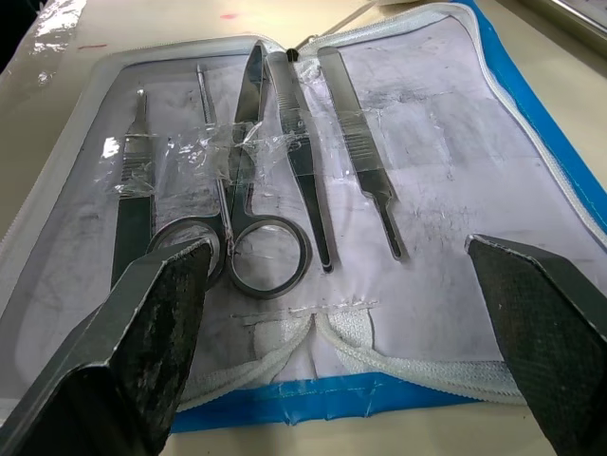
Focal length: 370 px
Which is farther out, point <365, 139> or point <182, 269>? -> point <365, 139>
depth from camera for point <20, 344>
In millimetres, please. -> 97
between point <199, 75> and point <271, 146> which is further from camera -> point <199, 75>
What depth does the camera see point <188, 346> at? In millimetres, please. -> 82
